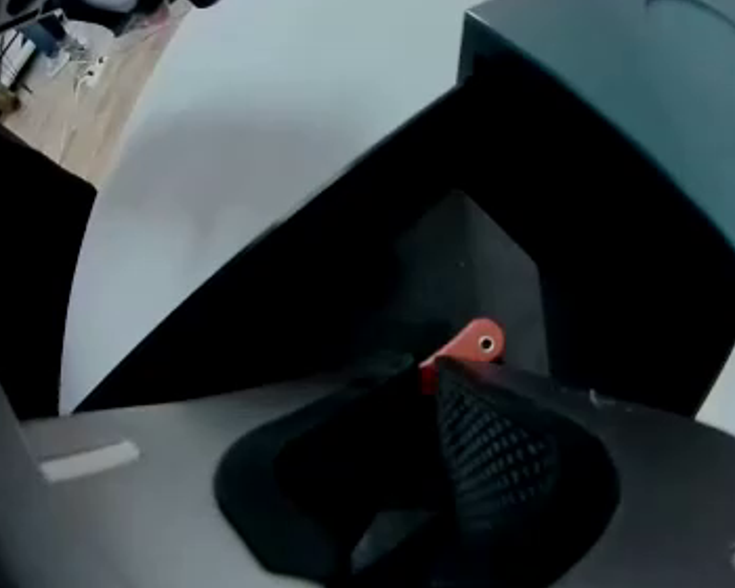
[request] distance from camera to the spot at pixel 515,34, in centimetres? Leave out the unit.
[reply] 6.9
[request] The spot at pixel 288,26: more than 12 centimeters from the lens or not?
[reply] Yep.
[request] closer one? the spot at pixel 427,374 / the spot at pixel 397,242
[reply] spot at pixel 427,374
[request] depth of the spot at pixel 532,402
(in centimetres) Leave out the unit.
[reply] 7.2
